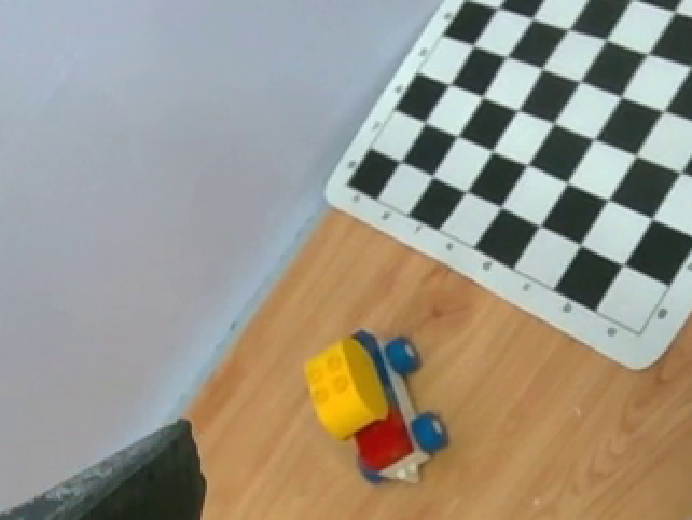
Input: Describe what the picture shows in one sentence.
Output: A colorful toy vehicle made of yellow, red and blue parts lies on a wood-grain surface near a black-and-white checkered board, with a pale plain surface to the left and a dark gripper tip at the lower left.
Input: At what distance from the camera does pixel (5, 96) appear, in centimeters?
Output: ~62.8 centimetres
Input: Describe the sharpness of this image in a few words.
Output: Slightly blurry and soft.
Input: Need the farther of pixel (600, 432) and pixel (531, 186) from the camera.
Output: pixel (531, 186)
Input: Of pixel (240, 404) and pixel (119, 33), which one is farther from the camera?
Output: pixel (240, 404)
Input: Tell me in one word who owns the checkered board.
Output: Unknown
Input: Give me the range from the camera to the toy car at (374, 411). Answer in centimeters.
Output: ~59.7 centimetres
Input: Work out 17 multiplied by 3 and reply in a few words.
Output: It is 51.
